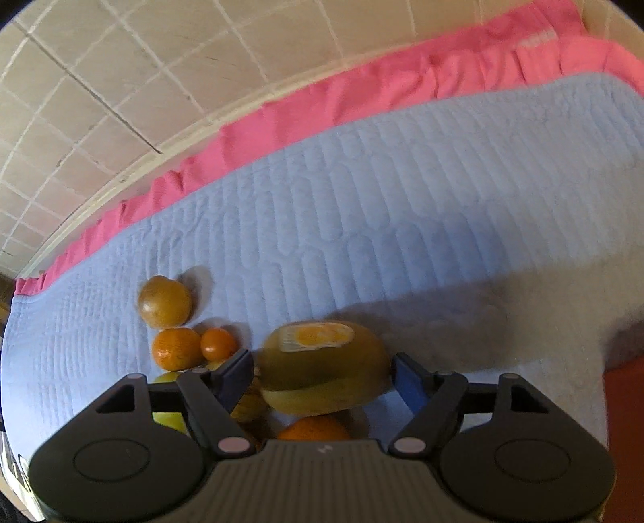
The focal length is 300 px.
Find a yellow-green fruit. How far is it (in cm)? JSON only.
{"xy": [325, 370], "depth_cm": 12.0}
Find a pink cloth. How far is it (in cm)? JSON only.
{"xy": [362, 93], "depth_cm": 21.5}
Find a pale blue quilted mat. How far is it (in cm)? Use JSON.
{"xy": [403, 209], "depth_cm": 18.8}
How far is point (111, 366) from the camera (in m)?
0.233
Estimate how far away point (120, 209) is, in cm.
28.4
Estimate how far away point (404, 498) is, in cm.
4.2
